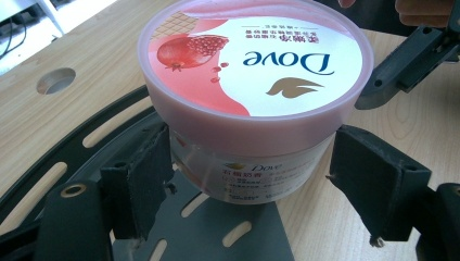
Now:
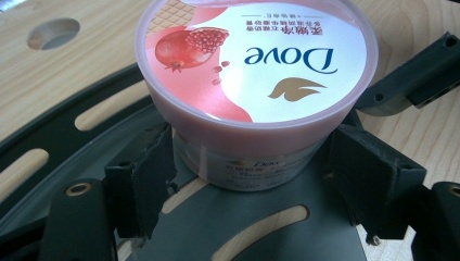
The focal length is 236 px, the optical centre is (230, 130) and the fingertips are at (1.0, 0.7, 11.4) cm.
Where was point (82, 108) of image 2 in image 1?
[89, 130]
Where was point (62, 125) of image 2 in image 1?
[74, 145]
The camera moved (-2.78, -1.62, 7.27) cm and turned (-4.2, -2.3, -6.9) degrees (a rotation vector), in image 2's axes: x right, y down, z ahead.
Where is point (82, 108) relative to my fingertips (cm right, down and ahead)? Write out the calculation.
In image 1: (89, 130)
Lens distortion: small
Corrected for the turn = (89, 130) rotated by (4.2, 2.3, 6.9) degrees = (103, 97)
Shift in x = 103 - 82 = 21 px
Pixels from centre = 103 - 230 = -127 px
Depth = (focal length * move right - pixels from centre * move ahead) / shift = (236 * (-2.78) - (-127) * 7.27) / 21 = (-656.08 - (-923.29)) / 21 = 267.21 / 21 = 12.7 cm
Right of the camera = (x - centre x) * depth / focal length = (82 - 230) * 12.7 / 236 = -8.0 cm
Down from the camera = (y - centre y) * depth / focal length = (108 - 130) * 12.7 / 236 = -1.2 cm
From the fingertips = (right, down, depth) - fingertips = (-8.0, -1.2, 12.7) - (1.0, 0.7, 11.4) = (-9.0, -1.9, 1.3) cm
Between the fingers? no
